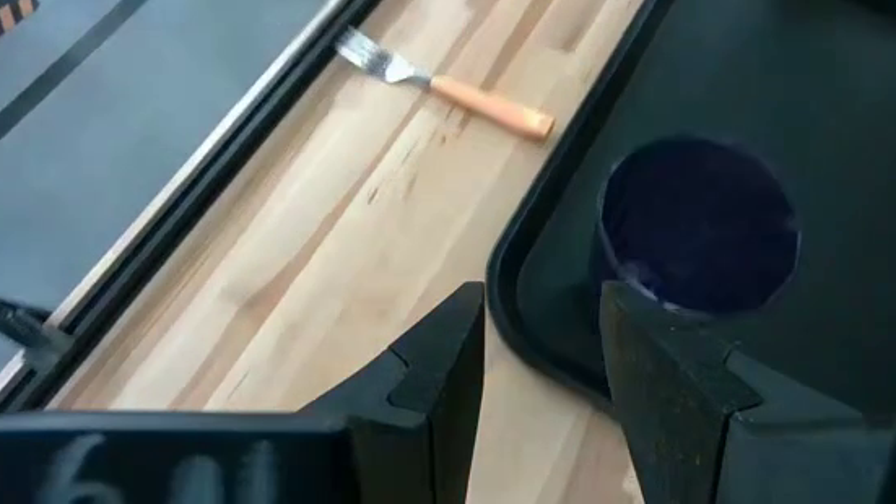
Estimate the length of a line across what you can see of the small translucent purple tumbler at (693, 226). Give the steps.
True size ≈ 9.0 cm
Edges: (599, 203), (797, 252)
Size in pixels = √((797 − 599)² + (252 − 203)²) = 204 px
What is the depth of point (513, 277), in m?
0.38
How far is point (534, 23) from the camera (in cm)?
48.4
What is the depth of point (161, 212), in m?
0.40
